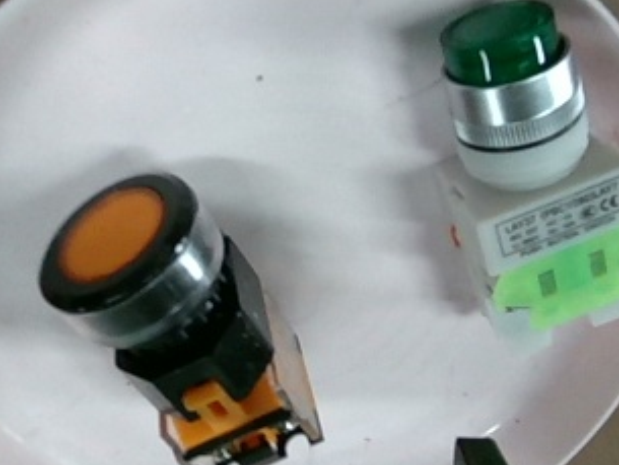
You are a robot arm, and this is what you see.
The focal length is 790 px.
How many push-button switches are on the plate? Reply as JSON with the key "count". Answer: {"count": 2}
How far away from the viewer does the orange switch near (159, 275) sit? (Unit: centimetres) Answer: About 15 centimetres
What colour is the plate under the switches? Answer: The plate is white with a slight pinkish tint.
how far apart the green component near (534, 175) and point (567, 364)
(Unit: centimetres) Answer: About 8 centimetres
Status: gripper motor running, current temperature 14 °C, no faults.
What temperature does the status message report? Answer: The status message reports a temperature of 14 °C.
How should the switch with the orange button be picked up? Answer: Grip it gently around the sides of its body, and avoid pressing the button or pulling on the parts at its base.
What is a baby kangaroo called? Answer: A joey
